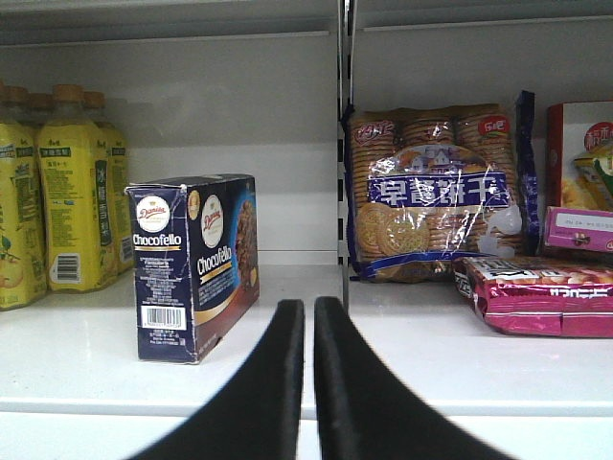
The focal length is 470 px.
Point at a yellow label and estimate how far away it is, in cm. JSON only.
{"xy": [81, 264], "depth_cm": 49.3}
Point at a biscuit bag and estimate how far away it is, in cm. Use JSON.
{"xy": [433, 191], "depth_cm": 48.5}
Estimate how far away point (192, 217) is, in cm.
31.5
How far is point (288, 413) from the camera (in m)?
0.070
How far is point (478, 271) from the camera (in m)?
0.363
